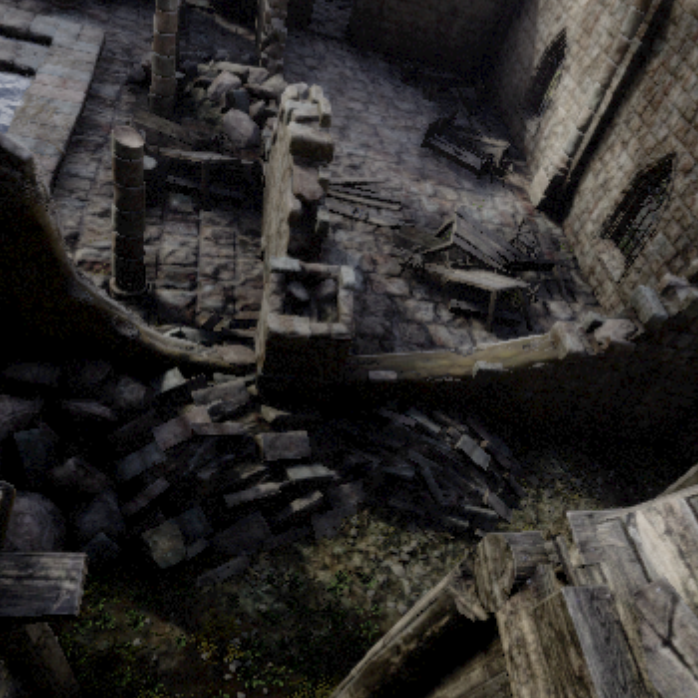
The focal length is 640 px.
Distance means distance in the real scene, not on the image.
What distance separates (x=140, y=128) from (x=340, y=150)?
5816mm

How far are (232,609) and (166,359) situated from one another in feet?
14.1

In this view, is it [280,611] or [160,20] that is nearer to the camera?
[280,611]

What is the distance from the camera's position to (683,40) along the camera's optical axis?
1630cm

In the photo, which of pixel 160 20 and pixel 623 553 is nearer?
pixel 623 553

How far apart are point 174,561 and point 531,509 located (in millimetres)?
6727

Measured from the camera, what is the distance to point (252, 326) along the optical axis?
13749mm

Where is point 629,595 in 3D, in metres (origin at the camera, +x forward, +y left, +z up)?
(3.70, -1.75, -1.54)

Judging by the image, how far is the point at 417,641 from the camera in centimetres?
497

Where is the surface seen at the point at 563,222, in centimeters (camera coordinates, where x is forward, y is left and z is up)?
(2074, -703, 400)

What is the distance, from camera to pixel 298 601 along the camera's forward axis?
30.3 feet

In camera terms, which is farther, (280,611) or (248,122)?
(248,122)

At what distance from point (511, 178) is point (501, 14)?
28.0ft

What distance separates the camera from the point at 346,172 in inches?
774

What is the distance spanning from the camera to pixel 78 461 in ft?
30.3

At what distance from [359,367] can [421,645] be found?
7564 mm

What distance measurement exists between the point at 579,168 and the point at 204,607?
1710cm

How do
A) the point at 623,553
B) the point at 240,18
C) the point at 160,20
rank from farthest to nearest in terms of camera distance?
the point at 240,18 → the point at 160,20 → the point at 623,553

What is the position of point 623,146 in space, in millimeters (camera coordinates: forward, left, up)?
(18109, -7788, 5598)

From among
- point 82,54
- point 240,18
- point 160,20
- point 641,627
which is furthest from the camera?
point 240,18

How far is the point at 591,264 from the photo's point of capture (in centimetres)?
1876

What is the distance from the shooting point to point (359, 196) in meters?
18.8

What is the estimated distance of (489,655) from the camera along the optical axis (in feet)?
14.5
